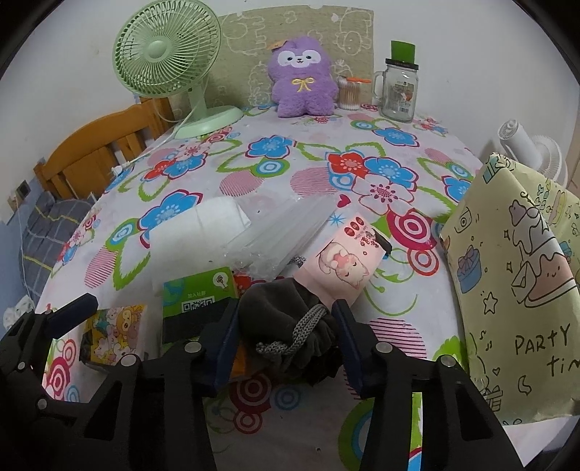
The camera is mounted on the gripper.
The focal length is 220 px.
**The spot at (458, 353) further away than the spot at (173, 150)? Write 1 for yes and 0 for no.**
0

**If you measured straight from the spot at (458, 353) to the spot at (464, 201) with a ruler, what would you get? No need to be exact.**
It's about 109 millimetres.

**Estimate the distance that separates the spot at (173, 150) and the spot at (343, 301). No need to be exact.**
My estimate is 419 millimetres.

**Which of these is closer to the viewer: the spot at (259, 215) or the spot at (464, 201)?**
It's the spot at (464, 201).

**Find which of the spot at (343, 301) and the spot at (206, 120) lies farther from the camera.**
Looks like the spot at (206, 120).

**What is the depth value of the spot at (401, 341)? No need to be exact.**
It's 125 millimetres away.

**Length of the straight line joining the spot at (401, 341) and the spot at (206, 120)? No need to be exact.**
They're about 504 millimetres apart.

